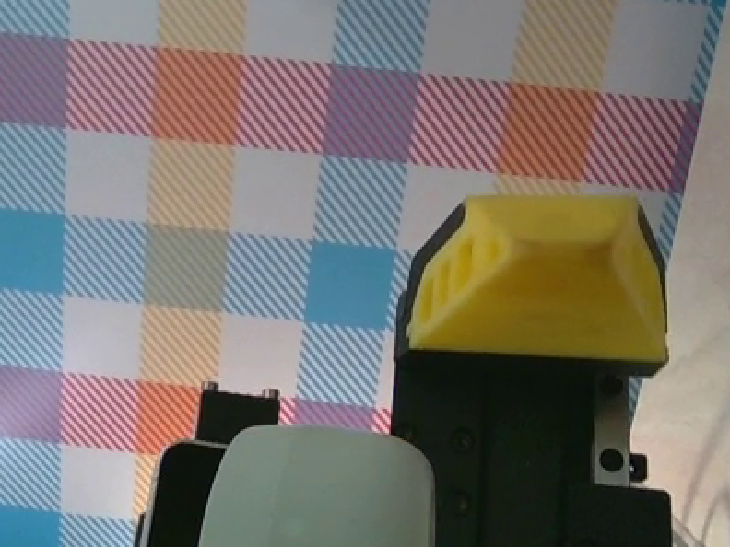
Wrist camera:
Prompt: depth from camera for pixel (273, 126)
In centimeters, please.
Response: 73.6 centimetres

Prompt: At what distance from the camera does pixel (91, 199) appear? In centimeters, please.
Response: 74.1 centimetres

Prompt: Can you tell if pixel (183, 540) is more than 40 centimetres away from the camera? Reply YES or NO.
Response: NO

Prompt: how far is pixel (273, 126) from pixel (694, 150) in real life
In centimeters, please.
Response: 39.1 centimetres

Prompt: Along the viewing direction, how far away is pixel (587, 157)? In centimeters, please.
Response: 75.4 centimetres

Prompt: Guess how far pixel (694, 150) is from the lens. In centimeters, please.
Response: 69.2 centimetres

